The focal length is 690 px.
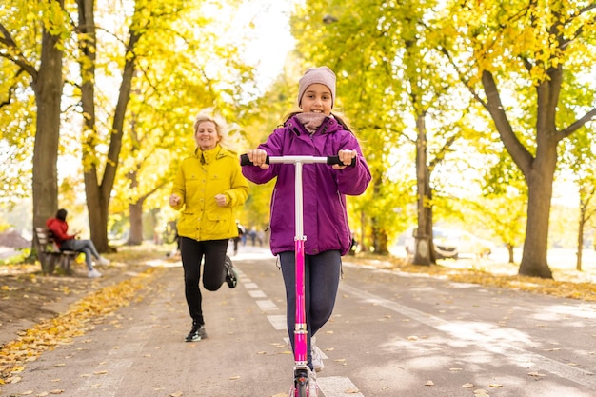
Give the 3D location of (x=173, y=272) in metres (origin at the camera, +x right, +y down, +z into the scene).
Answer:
(-3.45, 2.06, 19.02)

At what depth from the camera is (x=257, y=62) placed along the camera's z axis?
2934 centimetres

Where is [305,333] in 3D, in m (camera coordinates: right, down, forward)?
(0.04, 0.74, 3.77)

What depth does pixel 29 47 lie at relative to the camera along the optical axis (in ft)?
72.3

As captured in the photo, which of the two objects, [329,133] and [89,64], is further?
[89,64]

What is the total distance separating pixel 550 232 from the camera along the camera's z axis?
45688 millimetres

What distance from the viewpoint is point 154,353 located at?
6.16 m

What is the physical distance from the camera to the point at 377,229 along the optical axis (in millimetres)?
32094

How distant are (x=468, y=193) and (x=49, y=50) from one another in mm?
18194

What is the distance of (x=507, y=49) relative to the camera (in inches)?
477

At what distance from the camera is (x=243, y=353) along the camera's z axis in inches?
234

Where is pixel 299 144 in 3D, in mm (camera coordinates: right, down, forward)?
(9, -333, 4207)

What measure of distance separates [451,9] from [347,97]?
7.00m

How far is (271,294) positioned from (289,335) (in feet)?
24.1

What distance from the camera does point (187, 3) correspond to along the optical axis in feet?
63.1

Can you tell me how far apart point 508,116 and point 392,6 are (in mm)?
8949

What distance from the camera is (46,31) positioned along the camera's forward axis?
1511 centimetres

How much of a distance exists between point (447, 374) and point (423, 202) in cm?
1788

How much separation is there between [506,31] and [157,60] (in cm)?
1338

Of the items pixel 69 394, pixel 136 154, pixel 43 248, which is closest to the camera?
pixel 69 394

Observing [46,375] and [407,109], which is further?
[407,109]

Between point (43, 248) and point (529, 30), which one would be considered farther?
point (43, 248)

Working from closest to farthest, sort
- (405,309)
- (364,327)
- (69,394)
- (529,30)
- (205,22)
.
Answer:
(69,394) → (364,327) → (405,309) → (529,30) → (205,22)
